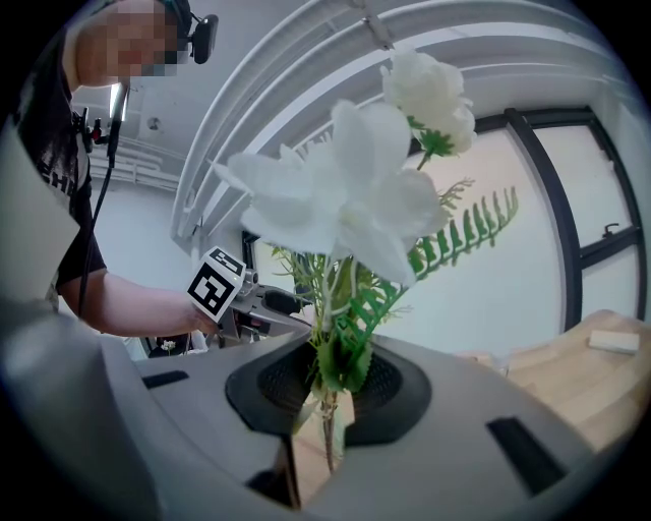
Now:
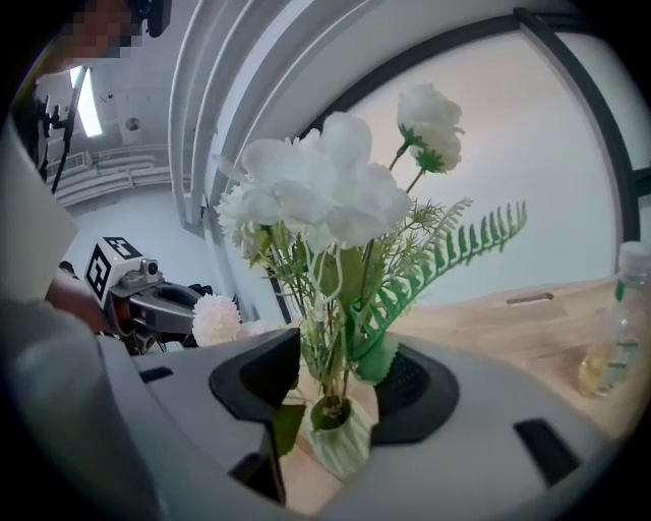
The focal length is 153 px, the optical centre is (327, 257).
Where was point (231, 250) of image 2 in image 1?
hidden
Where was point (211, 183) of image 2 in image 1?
[214, 204]
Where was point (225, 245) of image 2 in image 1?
hidden
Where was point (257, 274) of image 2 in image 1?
hidden
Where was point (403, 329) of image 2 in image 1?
hidden
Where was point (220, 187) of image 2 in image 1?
[219, 213]
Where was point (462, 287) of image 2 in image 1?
[421, 343]
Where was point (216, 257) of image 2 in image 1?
hidden
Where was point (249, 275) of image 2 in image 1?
hidden
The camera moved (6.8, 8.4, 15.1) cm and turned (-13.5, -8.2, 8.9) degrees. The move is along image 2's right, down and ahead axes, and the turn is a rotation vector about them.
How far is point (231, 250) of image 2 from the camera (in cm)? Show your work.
In image 1: hidden, so can't triangulate
Depth ≈ 192.7 cm
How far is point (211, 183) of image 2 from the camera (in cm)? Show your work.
In image 1: (214, 204)
Lens distortion: too large to triangulate
Depth ≈ 142.9 cm
